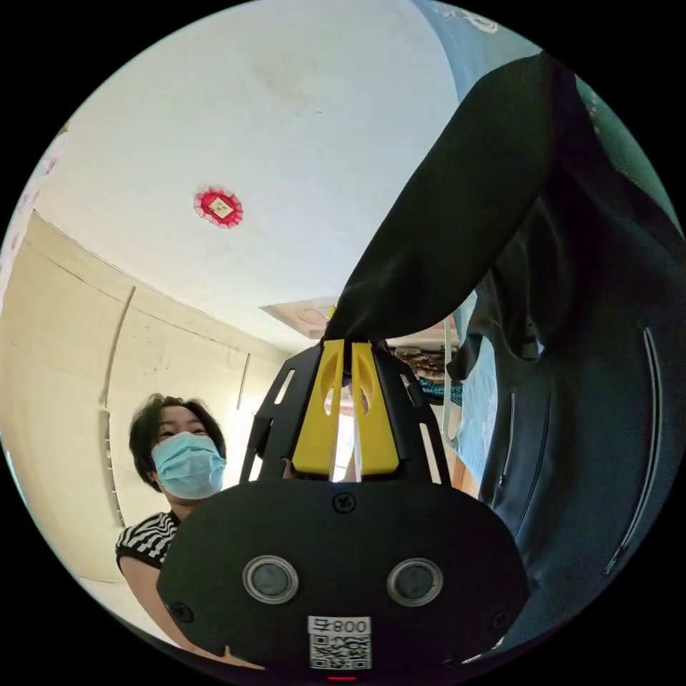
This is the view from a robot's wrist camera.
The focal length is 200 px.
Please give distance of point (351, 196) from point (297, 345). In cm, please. 285.0 cm
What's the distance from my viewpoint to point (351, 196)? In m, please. 0.664 m
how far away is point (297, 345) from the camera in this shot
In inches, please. 131.1 in
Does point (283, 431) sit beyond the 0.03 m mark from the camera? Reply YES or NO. YES
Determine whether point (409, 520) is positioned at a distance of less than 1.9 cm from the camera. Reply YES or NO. NO
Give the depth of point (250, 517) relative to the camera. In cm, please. 3.9 cm
